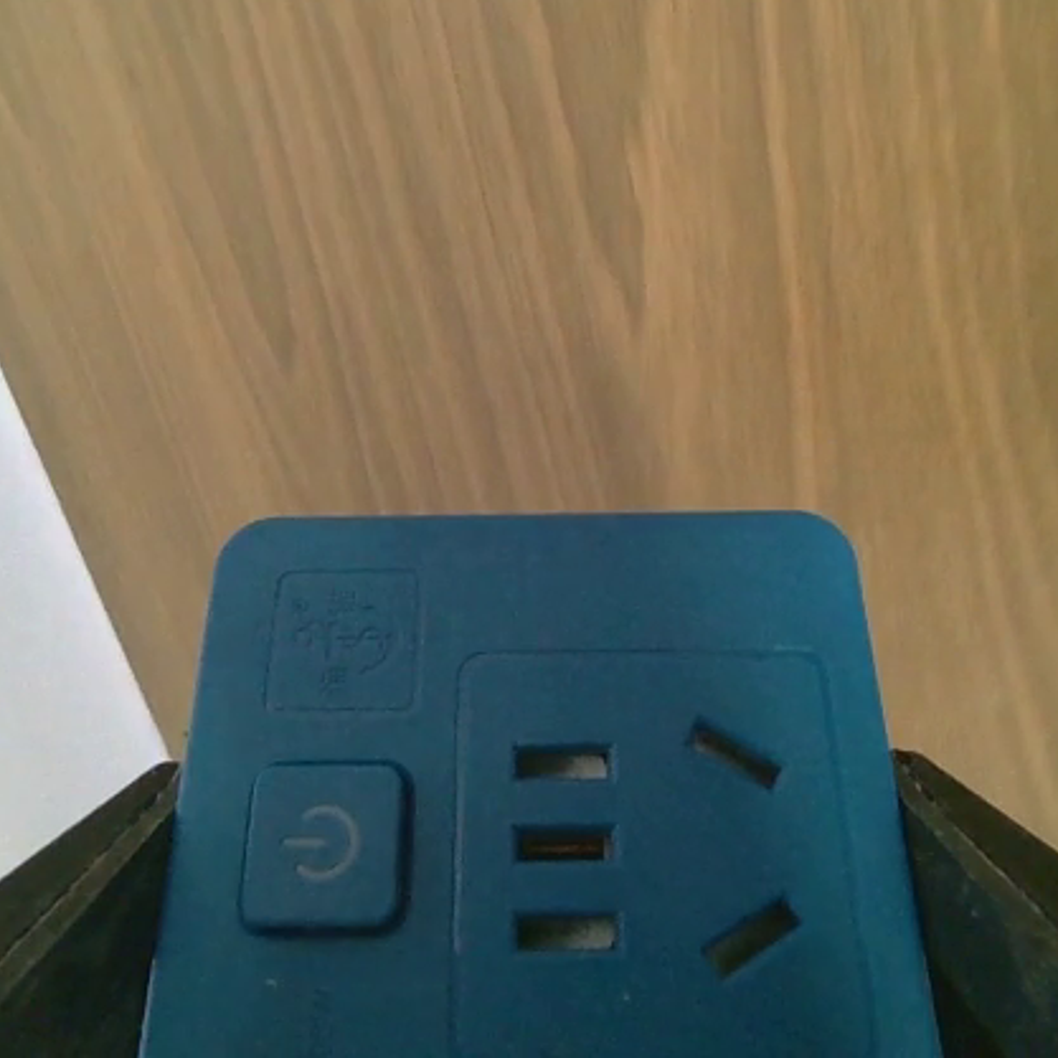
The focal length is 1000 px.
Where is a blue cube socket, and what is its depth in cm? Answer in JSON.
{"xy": [541, 780], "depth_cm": 8.0}
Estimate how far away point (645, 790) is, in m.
0.080
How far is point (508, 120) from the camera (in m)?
0.170
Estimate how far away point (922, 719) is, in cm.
17.6
